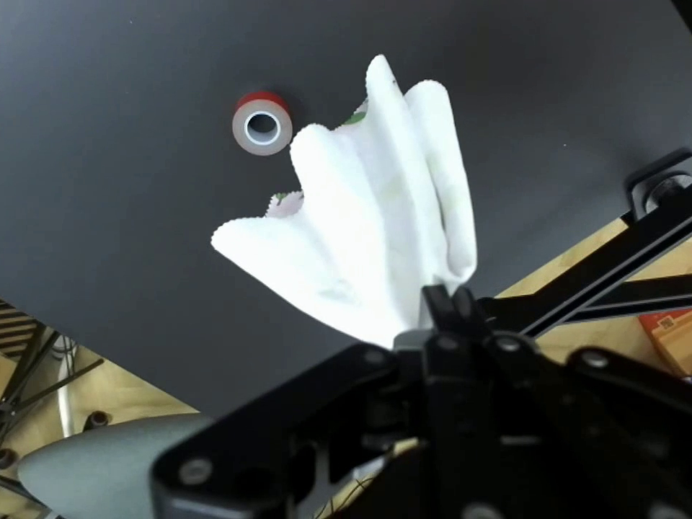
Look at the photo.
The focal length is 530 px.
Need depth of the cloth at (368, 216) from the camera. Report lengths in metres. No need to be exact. 0.19 metres
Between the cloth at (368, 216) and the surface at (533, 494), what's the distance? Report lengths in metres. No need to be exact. 0.12 metres
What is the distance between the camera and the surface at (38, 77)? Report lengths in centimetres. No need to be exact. 45 centimetres
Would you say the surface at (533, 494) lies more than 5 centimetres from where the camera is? yes
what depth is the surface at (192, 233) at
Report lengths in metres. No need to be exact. 0.55 metres
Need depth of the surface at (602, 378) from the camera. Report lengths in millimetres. 114 millimetres
